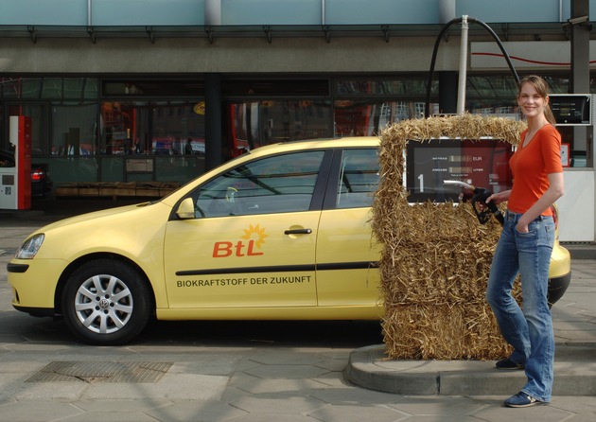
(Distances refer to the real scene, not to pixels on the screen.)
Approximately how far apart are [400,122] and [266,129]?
16042 mm

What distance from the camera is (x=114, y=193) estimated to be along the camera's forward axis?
874 inches

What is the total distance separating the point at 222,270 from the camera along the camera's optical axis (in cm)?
695

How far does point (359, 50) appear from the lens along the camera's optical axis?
1950 centimetres

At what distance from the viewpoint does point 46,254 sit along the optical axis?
715 centimetres

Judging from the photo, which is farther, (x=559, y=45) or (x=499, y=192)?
(x=559, y=45)

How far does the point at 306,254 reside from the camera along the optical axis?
6.86 m

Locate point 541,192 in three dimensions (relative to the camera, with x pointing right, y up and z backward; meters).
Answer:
(1.32, 0.10, -5.05)

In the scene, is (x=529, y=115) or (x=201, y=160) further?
(x=201, y=160)

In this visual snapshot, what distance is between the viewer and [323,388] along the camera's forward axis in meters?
5.77

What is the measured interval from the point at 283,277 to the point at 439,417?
2125 mm

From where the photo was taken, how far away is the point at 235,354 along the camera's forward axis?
685 centimetres

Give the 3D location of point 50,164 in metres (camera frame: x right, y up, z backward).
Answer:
(-6.04, 1.14, -22.84)

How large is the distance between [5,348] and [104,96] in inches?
637

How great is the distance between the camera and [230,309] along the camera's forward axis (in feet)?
22.9

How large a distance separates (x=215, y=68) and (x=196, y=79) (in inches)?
92.2

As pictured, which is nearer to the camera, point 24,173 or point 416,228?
point 416,228

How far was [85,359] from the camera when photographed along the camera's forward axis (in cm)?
664

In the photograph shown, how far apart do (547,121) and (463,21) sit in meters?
7.10

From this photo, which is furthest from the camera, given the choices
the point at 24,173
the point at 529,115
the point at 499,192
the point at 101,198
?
the point at 101,198

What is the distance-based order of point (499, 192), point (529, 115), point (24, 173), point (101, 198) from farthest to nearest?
point (101, 198)
point (24, 173)
point (499, 192)
point (529, 115)

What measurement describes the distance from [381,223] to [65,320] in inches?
105

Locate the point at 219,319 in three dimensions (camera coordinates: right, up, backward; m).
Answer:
(-0.59, -0.82, -7.04)
